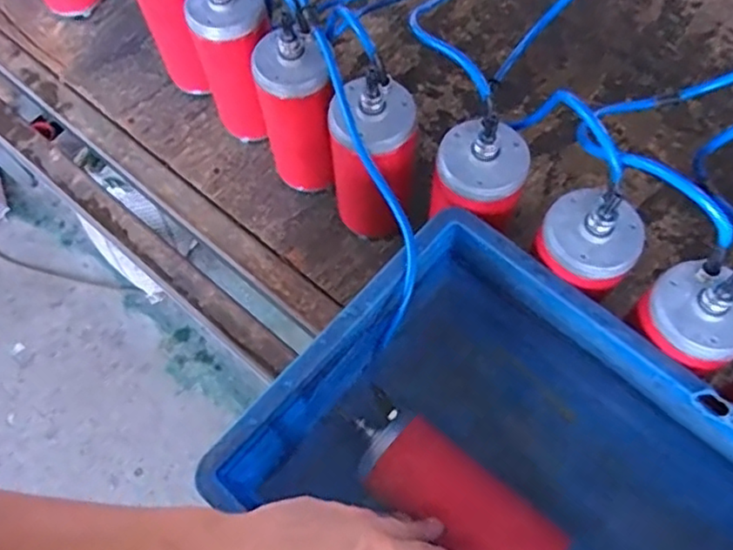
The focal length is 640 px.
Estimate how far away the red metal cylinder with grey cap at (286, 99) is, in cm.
63.4
